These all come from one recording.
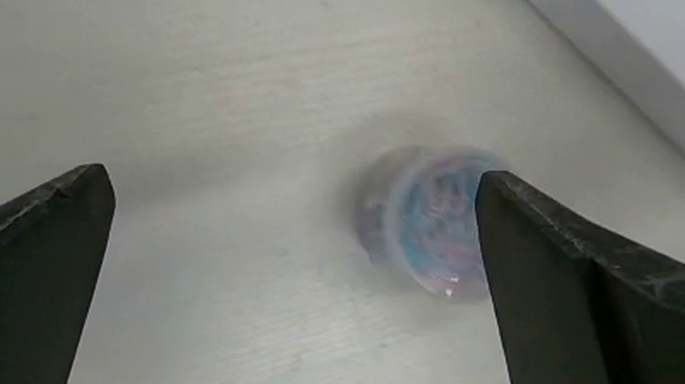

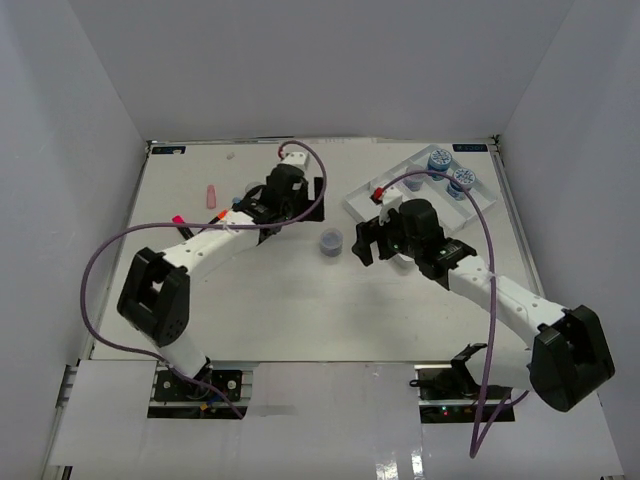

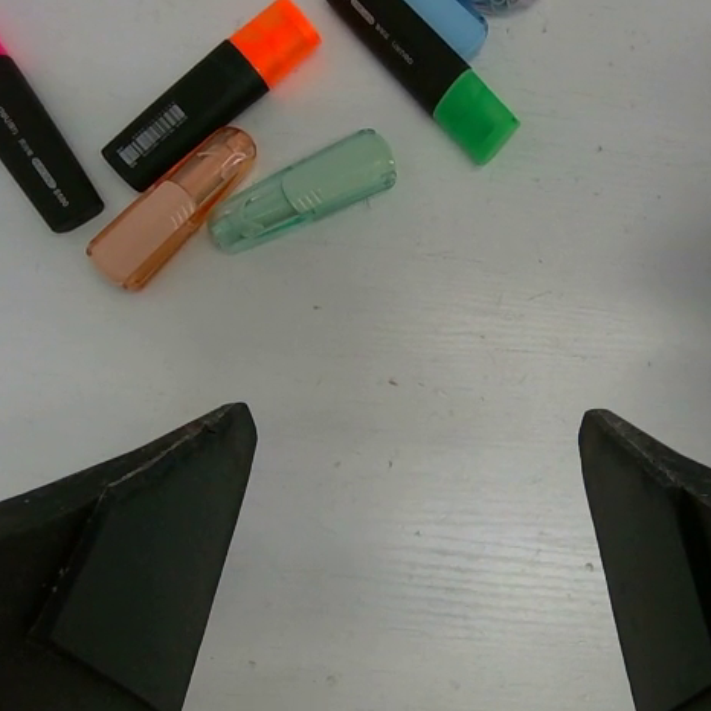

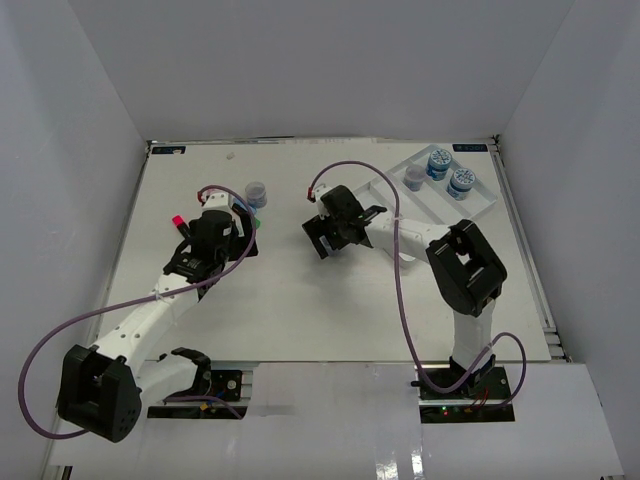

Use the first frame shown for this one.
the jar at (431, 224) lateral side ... Right
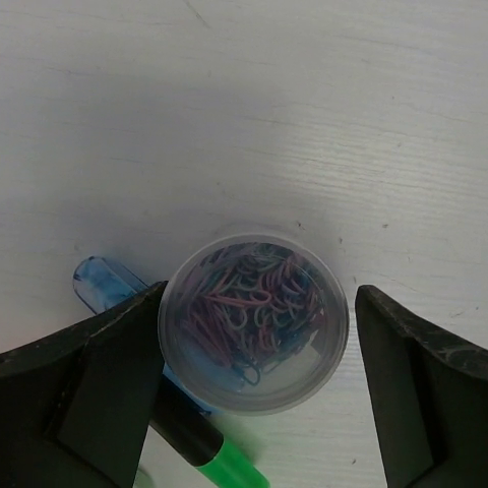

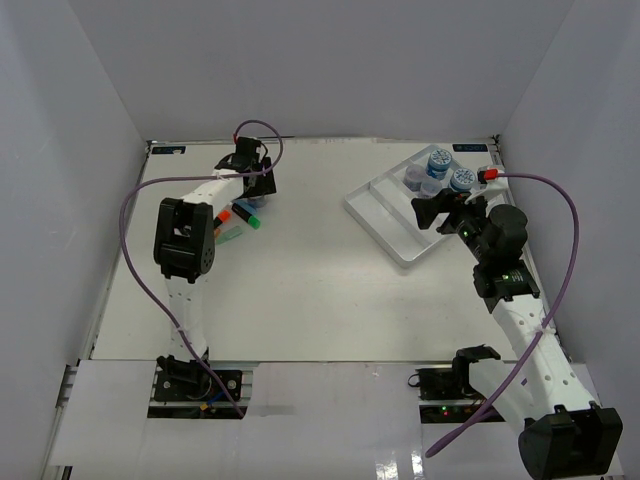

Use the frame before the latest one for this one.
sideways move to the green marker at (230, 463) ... Left by 1.5 centimeters
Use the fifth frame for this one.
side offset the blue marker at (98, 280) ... Left by 6.6 centimeters
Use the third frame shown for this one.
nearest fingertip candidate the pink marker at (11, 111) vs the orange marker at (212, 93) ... The orange marker
